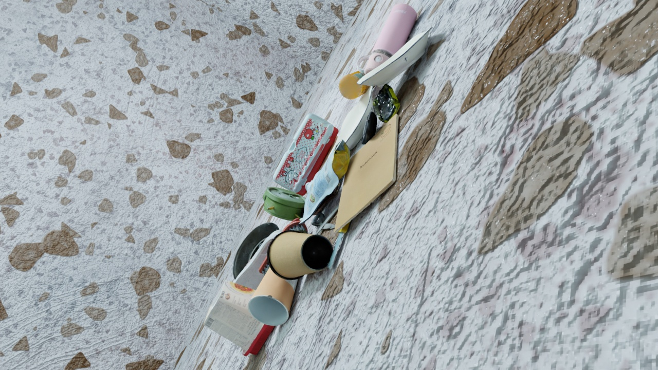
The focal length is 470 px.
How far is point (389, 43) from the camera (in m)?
1.091
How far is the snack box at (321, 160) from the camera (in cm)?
125.1
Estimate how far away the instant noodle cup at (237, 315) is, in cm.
96.5
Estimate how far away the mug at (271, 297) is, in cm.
90.5
